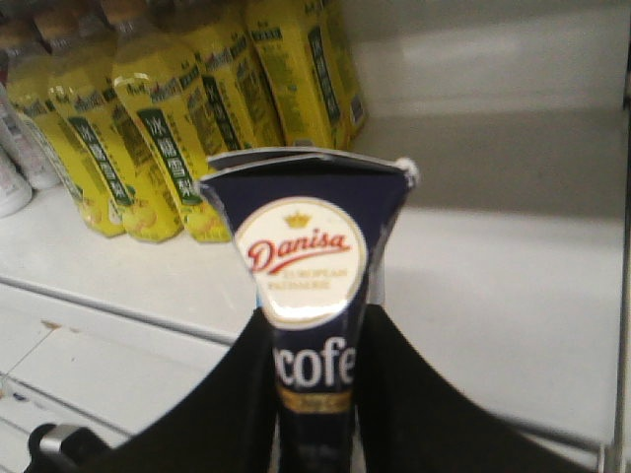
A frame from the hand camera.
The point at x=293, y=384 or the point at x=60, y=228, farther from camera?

The point at x=60, y=228.

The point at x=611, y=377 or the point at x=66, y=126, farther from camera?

The point at x=66, y=126.

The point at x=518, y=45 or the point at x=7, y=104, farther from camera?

The point at x=7, y=104.

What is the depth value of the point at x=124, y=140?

43.5 cm.

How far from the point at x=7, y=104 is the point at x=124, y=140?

25.9 cm.

